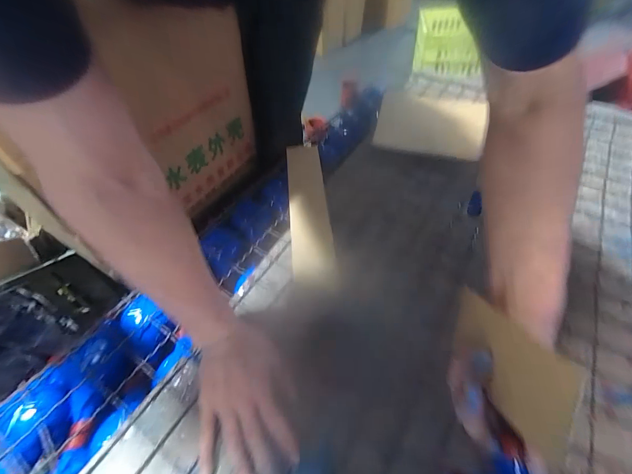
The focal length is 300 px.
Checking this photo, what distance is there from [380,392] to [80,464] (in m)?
0.360

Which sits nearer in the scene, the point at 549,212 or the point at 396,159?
the point at 549,212

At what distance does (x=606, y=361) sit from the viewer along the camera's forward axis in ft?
1.300

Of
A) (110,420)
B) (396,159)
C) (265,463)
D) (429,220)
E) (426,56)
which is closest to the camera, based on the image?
(265,463)

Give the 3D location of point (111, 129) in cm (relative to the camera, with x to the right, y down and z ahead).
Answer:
(-15.5, -8.2, 22.7)

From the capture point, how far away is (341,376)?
38.3 cm

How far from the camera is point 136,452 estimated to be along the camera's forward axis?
1.099ft

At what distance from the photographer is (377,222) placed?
1.873 ft

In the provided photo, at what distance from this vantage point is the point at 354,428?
0.351m

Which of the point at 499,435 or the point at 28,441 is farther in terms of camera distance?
the point at 28,441

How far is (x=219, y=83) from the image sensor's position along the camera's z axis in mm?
515

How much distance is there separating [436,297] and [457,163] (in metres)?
0.344

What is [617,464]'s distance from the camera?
328 millimetres

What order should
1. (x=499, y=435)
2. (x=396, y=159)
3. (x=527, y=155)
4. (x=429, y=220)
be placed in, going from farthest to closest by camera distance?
(x=396, y=159) > (x=429, y=220) > (x=527, y=155) > (x=499, y=435)

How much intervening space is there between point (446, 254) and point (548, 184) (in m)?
0.266

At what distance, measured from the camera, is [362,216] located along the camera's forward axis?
1.888 feet

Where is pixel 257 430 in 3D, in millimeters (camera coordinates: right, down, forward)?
(-65, 216, 337)

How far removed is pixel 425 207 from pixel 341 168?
193 millimetres

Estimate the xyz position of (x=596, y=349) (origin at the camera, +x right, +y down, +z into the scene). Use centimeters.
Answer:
(37.3, 14.9, 40.3)

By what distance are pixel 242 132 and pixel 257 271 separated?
31.6cm

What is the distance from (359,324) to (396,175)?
1.196 feet

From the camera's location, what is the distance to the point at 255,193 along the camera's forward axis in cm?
61.2

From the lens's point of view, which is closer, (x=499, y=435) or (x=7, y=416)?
(x=499, y=435)
